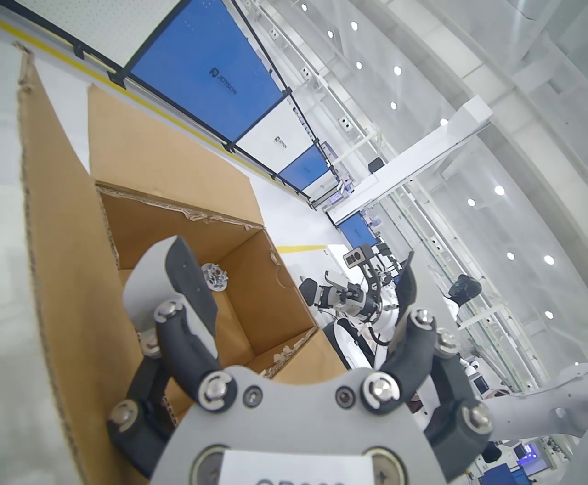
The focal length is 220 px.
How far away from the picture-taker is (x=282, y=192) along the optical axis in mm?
4500

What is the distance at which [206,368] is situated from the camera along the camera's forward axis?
0.217 feet

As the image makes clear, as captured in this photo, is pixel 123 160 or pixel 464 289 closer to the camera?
pixel 123 160

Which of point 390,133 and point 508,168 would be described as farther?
point 390,133

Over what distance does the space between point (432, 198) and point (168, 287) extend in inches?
298.61

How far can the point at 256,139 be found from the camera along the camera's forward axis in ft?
11.04

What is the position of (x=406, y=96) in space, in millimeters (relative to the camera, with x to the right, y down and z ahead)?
(2701, -3716, 5380)

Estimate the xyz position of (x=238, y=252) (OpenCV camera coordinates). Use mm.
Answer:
(-131, 20, 468)

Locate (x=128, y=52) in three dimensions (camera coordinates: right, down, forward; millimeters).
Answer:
(-1393, -1550, 1631)

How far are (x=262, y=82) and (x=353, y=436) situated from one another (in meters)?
3.21

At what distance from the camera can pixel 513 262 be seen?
547.8cm

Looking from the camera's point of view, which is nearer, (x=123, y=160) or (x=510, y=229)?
(x=123, y=160)

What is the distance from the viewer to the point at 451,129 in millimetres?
4234

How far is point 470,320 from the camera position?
6.23 metres

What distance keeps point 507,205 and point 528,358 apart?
4458mm

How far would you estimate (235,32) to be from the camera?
191.2 cm

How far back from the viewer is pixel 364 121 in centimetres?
651.7

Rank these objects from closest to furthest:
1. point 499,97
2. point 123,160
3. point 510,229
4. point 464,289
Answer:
point 123,160, point 464,289, point 499,97, point 510,229

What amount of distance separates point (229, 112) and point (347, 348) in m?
2.98

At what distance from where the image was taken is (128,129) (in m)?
0.24

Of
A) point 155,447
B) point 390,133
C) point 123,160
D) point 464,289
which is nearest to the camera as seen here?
point 155,447

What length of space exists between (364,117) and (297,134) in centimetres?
394.7

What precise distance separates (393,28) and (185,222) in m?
6.80
